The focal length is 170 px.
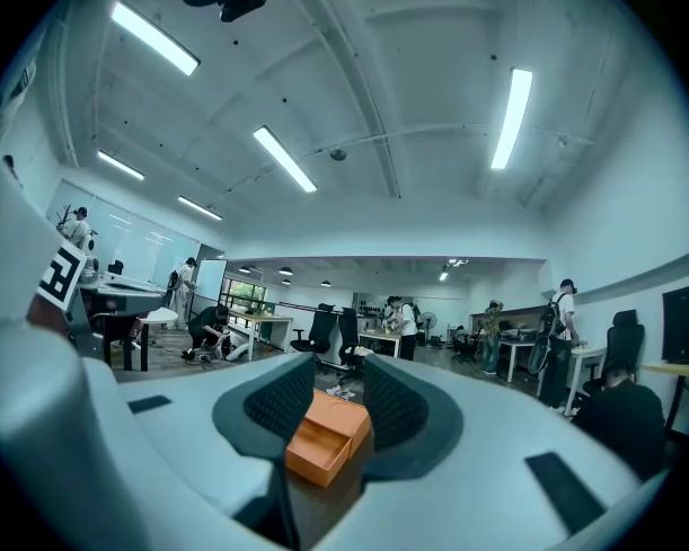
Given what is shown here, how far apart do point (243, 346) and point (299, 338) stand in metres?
0.94

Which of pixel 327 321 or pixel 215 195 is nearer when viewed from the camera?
pixel 327 321

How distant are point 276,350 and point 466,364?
4572mm

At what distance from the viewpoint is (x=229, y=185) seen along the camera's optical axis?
3.50 metres

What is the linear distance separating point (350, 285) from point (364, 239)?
2.48 metres

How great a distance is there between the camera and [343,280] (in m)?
5.58

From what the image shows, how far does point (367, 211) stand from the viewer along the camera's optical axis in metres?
3.34

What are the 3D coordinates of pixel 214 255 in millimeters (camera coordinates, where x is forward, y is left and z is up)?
(4888, 4386, 672)

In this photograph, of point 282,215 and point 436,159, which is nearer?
point 436,159

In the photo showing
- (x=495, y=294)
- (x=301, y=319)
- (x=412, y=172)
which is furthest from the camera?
(x=495, y=294)

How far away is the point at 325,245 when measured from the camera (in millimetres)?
3580

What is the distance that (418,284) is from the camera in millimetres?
5206

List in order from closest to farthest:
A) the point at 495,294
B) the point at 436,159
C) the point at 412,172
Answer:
the point at 436,159 → the point at 412,172 → the point at 495,294

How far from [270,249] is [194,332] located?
273.7cm

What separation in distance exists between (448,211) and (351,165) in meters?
1.94

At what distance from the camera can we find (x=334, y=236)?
3534 mm

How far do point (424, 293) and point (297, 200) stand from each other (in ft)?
15.21

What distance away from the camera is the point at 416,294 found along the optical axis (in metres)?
5.17

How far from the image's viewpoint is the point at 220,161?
2718 millimetres

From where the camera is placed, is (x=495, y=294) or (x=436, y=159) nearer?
(x=436, y=159)

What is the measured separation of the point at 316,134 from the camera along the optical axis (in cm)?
216.6

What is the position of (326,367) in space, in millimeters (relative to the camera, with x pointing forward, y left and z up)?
(2769, 313, -1629)

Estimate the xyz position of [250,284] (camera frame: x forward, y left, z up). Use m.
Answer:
(5.264, 3.140, -0.313)
